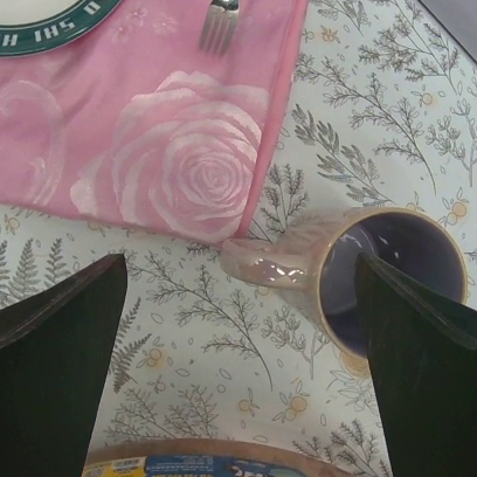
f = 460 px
<question>If I'm looking into the lens and want the mug seen at <309, 264> moved next to the fork seen at <221, 21>, do I move it to my left or right?
A: left
B: right</question>
<answer>B</answer>
<question>In a mirrored copy of the camera image, which side of the fork seen at <221, 21> would the mug seen at <309, 264> appear on: right or left?
A: right
B: left</question>
<answer>B</answer>
<question>Sorting by position in the frame with the highest in the image listed first, which of the fork seen at <221, 21> or the mug seen at <309, 264> comes first?
A: the mug
B: the fork</question>
<answer>B</answer>
<question>Measuring distance in pixels from the image's bottom edge, which of the fork seen at <221, 21> or the mug seen at <309, 264> is farther?
A: the mug
B: the fork</question>
<answer>B</answer>
